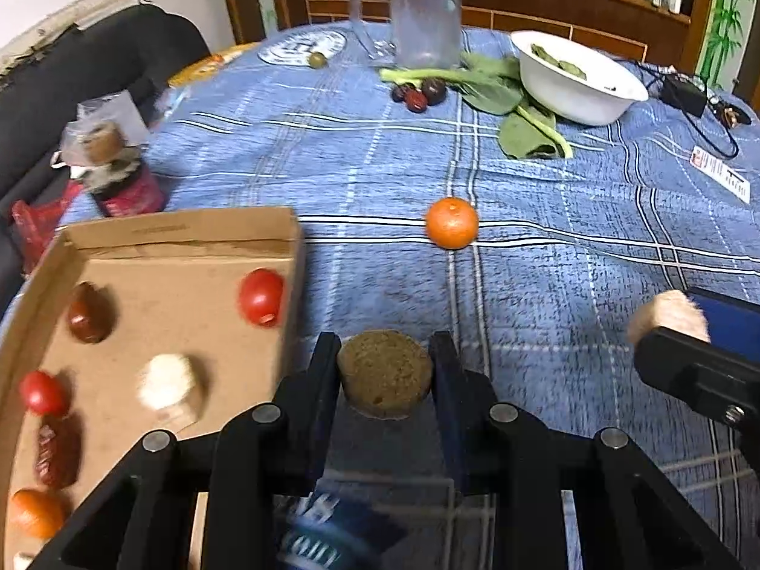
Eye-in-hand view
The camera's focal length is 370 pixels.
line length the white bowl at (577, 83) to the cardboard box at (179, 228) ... 32.5 cm
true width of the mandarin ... 3.2 cm
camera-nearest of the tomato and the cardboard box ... the tomato
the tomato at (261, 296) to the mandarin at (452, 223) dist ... 11.3 cm
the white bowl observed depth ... 26.4 cm
